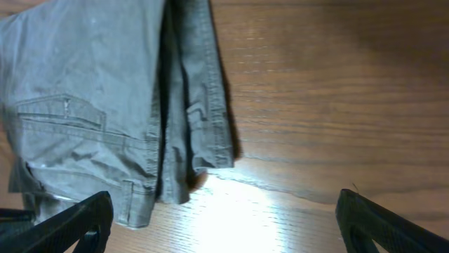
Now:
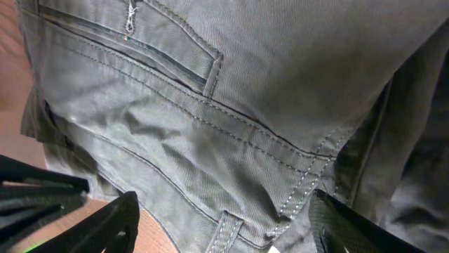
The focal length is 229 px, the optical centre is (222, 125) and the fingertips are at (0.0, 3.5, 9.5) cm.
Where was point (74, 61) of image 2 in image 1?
[40, 135]
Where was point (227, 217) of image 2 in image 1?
[125, 182]
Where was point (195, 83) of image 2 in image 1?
[97, 127]
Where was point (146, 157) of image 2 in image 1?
[86, 172]
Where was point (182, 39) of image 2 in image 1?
[89, 111]
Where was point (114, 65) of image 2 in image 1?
[62, 131]
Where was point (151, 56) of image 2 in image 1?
[79, 122]
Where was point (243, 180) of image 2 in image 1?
[127, 162]
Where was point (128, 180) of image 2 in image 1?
[81, 191]
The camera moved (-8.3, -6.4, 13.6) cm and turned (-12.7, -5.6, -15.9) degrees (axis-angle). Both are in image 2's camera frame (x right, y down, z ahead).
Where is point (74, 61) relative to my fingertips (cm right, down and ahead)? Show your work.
Same point in image 1: (40, 135)
Lens distortion: small
With the camera's turn undone = (40, 135) rotated by (12.7, 5.6, 15.9) degrees = (79, 39)
Parallax in y = 39 − 61 = -22 px
Pixels from centre = 39 − 125 = -86 px
Depth = (focal length × move down − pixels from centre × move ahead) / parallax = (229 × (-6.4) − (-86) × 13.6) / (-22) = (-1465.6 − (-1169.6)) / (-22) = -296 / (-22) = 13.5 cm
Right of the camera = (x − centre x) × depth / focal length = (74 − 222) × 13.5 / 229 = -8.7 cm
Down from the camera = (y − centre y) × depth / focal length = (61 − 125) × 13.5 / 229 = -3.8 cm
From the fingertips = (right, down, depth) − fingertips = (-8.7, -3.8, 13.5) − (0.0, 3.5, 9.5) = (-8.7, -7.3, 4.0) cm
Would closing now pinch that exact spot? no
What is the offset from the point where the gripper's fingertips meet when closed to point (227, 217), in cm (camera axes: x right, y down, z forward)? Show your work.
Same point in image 1: (125, 182)
Lens distortion: small
With the camera's turn undone = (125, 182) rotated by (12.7, 5.6, 15.9) degrees = (147, 106)
Parallax in y = 106 − 217 = -111 px
Pixels from centre = 106 − 125 = -19 px
Depth = (focal length × move down − pixels from centre × move ahead) / parallax = (229 × (-6.4) − (-19) × 13.6) / (-111) = (-1465.6 − (-258.4)) / (-111) = -1207.2 / (-111) = 10.9 cm
Right of the camera = (x − centre x) × depth / focal length = (227 − 222) × 10.9 / 229 = 0.2 cm
Down from the camera = (y − centre y) × depth / focal length = (217 − 125) × 10.9 / 229 = 4.4 cm
From the fingertips = (right, down, depth) − fingertips = (0.2, 4.4, 10.9) − (0.0, 3.5, 9.5) = (0.2, 0.9, 1.4) cm
Would closing now pinch that exact spot? maybe
